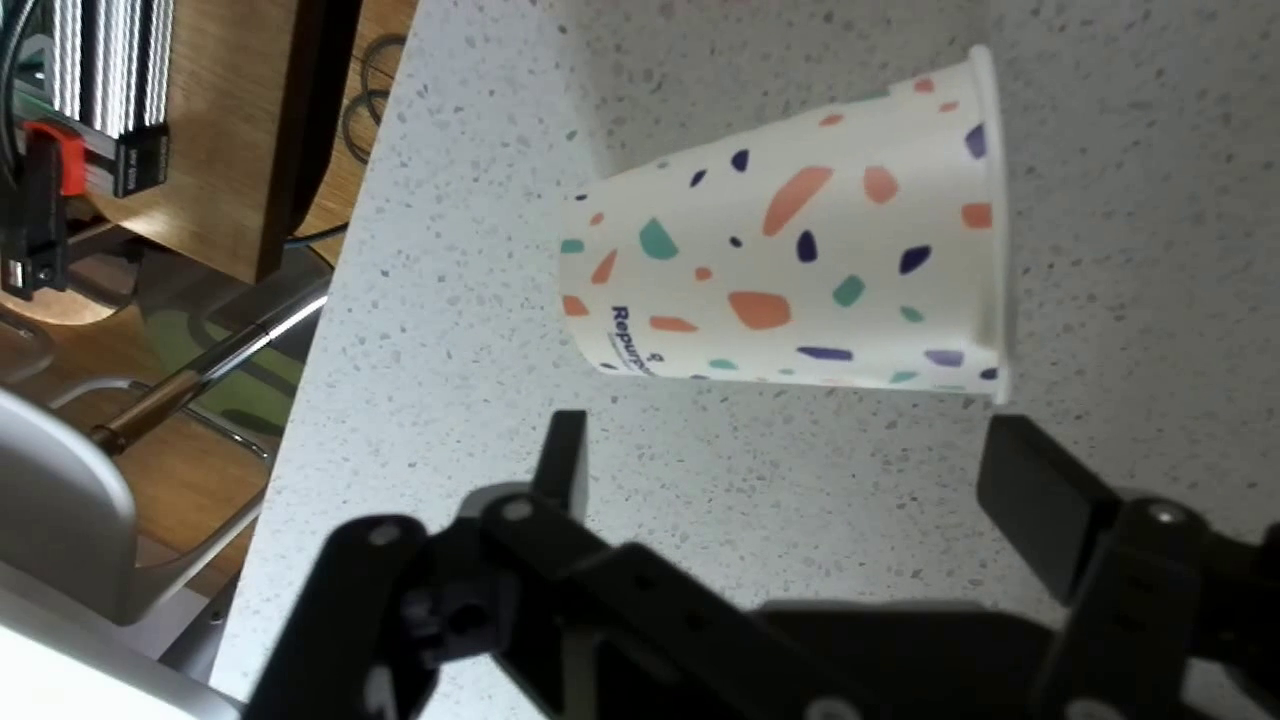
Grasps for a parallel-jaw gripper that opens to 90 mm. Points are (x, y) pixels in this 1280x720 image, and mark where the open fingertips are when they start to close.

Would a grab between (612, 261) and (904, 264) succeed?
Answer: No

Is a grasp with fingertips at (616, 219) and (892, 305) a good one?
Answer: No

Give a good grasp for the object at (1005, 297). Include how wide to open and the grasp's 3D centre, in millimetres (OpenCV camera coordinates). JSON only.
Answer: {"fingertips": [[728, 96], [775, 398]], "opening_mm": 86, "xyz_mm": [29, -27, 196]}

